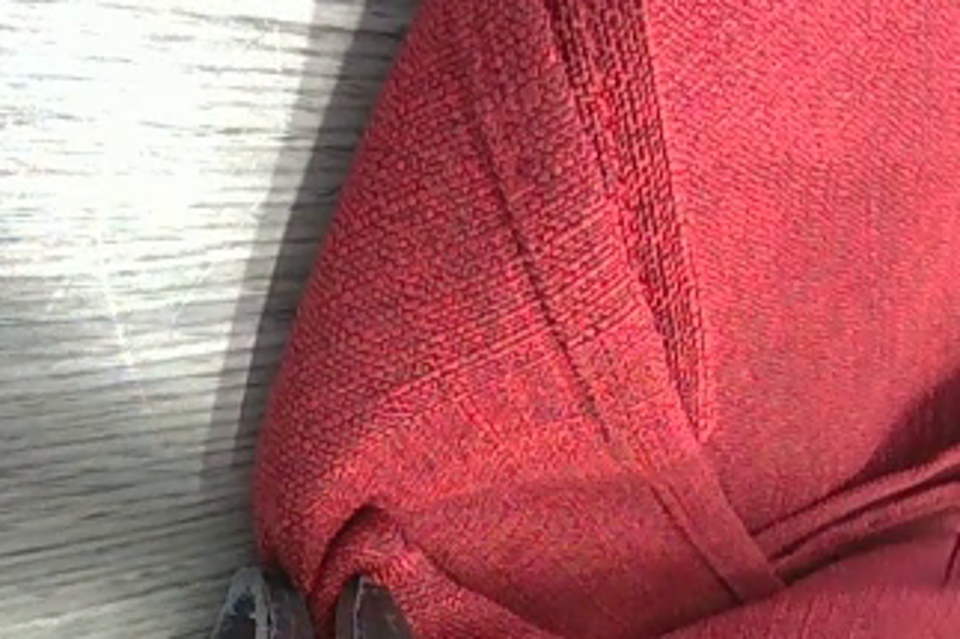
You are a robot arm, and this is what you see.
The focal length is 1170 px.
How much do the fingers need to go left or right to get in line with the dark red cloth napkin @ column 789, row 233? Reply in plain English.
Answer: For the fingers to line up with the dark red cloth napkin, the hand should shift 3 inches to the right.
